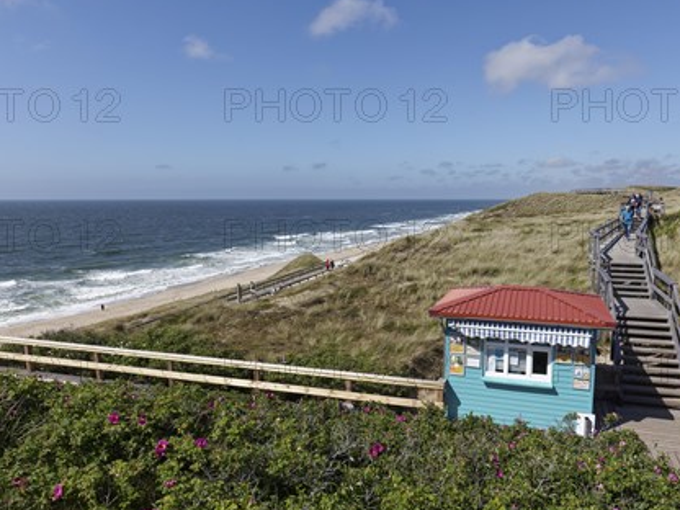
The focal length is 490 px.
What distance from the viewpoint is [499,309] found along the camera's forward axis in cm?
938

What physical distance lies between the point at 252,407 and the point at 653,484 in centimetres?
559

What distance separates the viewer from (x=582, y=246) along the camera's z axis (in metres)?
26.9

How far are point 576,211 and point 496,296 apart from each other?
163 ft

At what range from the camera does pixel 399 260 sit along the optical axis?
31.4 m

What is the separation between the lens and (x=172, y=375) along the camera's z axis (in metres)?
10.3

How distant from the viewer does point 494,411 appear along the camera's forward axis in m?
9.50

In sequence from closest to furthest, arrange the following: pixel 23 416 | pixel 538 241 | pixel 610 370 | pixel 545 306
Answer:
pixel 23 416, pixel 545 306, pixel 610 370, pixel 538 241

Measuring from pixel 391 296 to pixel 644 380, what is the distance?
12803 mm

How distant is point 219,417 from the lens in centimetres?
669

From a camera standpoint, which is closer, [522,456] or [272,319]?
[522,456]

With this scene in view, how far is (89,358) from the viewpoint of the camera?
12114 mm

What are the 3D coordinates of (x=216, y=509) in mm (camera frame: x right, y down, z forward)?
(-1089, 2272, 4372)

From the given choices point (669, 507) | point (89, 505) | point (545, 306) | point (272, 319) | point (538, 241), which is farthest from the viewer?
point (538, 241)

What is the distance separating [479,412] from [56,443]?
7.18 metres

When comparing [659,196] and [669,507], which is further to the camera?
[659,196]

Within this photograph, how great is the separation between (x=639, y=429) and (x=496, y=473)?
605 centimetres

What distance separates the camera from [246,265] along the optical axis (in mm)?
58920

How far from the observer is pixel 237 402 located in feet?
25.6

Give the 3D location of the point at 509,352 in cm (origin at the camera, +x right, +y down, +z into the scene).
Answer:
(342, 197, 952)

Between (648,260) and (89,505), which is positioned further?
(648,260)

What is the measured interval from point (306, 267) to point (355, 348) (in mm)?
23383

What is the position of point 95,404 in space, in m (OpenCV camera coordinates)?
(-3.34, 2.08, 7.00)
